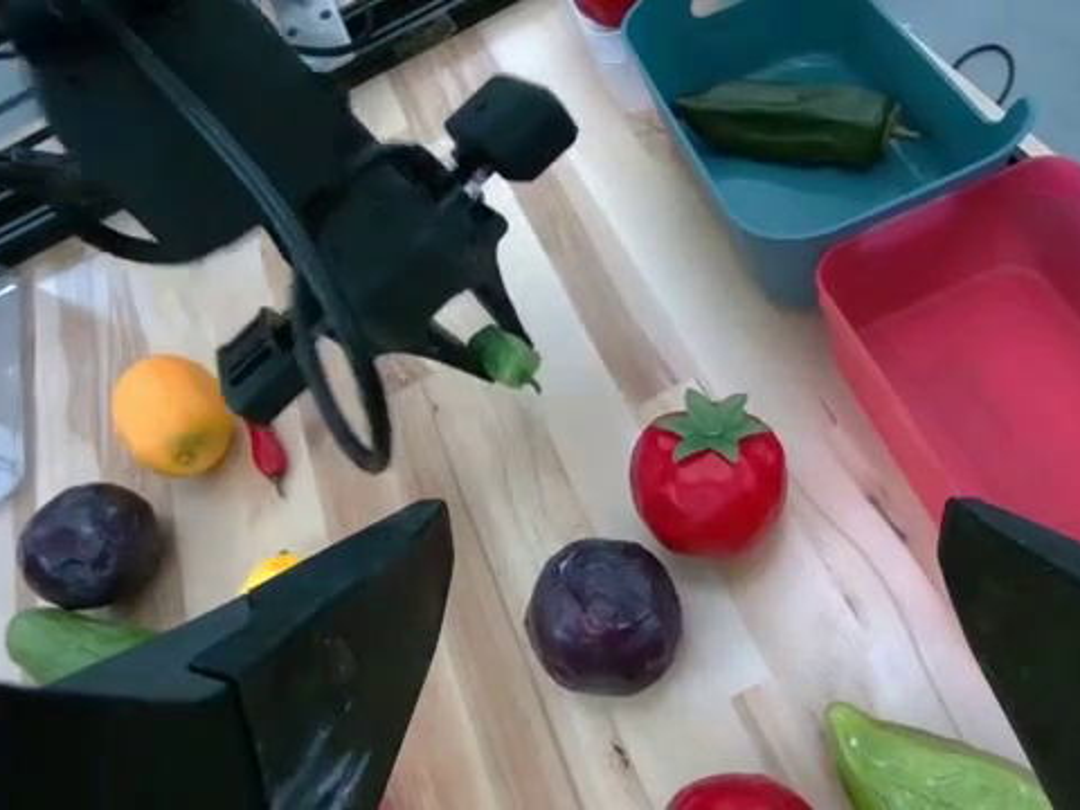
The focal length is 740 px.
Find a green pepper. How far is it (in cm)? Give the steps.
Pixel: (813, 124)
Edges: (785, 163), (790, 84)
Span in the image = sqrt((790 - 785)^2 + (163 - 84)^2) = 79 px
Actual span ≈ 4.3 cm
Distance from the camera = focal length * actual span / span in the image = 740 * 4.3 / 79 = 40.3 cm
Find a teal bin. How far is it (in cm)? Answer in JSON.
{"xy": [788, 41], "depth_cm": 45.6}
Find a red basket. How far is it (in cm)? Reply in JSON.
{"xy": [1078, 397], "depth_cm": 33.6}
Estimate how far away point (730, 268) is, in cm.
41.3
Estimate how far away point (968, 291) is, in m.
0.372
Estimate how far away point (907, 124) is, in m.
0.410
